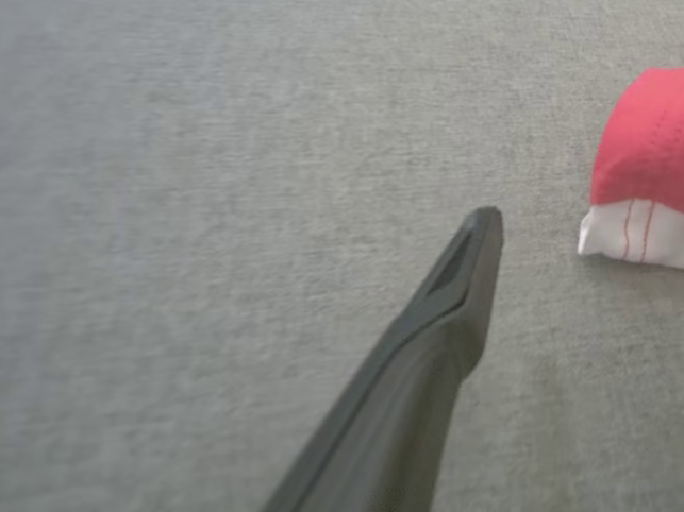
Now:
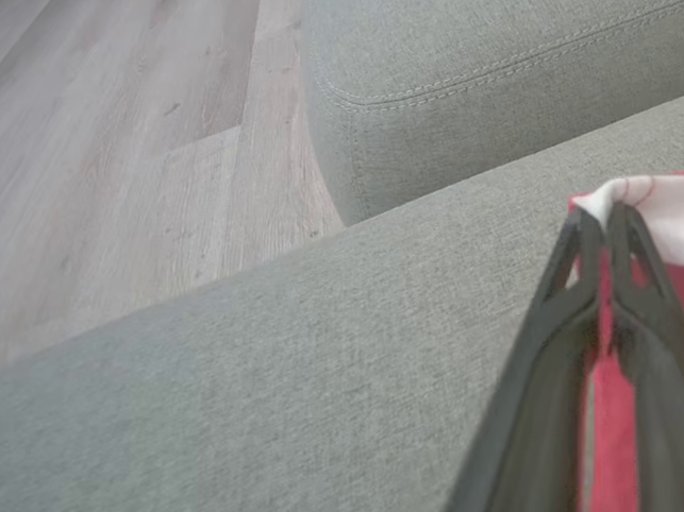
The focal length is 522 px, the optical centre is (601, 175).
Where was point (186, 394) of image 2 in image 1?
out of view
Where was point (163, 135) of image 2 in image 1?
out of view
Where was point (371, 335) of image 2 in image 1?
out of view
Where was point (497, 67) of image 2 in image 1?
out of view
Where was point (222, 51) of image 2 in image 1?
out of view
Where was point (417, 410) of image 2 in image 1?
out of view
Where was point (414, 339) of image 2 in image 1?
out of view
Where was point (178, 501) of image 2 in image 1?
out of view
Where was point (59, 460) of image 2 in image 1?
out of view
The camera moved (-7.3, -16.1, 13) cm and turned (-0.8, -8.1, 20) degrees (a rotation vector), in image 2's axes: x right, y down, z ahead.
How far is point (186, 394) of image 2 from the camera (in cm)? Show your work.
Match in image 1: out of view, so can't triangulate
Estimated depth: about 16.2 cm
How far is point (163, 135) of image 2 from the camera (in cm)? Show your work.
Match in image 1: out of view, so can't triangulate
Estimated depth: about 93.1 cm
